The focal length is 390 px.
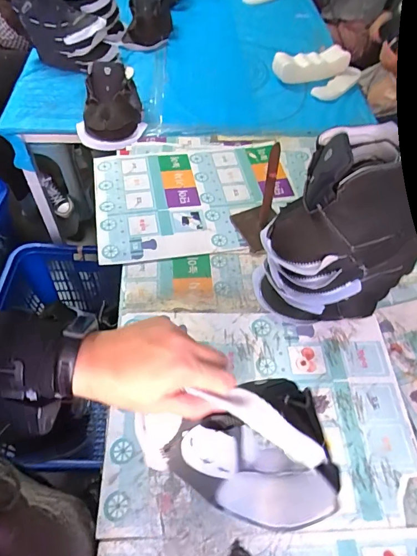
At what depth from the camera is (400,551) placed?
0.585m

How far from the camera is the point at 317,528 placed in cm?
59.8

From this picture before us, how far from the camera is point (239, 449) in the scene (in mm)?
548

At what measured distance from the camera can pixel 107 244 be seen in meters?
0.909

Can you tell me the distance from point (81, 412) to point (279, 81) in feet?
4.511

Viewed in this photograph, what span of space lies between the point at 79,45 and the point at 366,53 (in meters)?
1.496

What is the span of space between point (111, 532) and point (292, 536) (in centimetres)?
27.2

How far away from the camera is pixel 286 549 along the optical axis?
0.582 m

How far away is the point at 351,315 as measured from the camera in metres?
0.810

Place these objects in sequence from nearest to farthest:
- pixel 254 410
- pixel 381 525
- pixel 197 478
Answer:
1. pixel 254 410
2. pixel 197 478
3. pixel 381 525

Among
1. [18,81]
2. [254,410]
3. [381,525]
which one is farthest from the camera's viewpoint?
[18,81]

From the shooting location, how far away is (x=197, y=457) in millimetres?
472

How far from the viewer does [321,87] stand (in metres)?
1.419

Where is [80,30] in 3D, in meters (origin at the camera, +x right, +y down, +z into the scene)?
(-0.437, -0.847, 1.331)

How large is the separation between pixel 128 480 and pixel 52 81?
4.226 ft

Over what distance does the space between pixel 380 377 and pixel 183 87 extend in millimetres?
1206

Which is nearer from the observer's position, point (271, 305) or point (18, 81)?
point (271, 305)

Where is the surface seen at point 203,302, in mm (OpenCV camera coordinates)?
(-11, 53, 843)

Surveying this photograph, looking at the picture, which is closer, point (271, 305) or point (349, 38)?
point (271, 305)

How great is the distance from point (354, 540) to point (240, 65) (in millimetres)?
1606

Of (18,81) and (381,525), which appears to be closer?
(381,525)

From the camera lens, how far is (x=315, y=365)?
0.760 metres

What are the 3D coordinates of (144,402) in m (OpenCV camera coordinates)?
(-0.056, 0.108, 0.337)
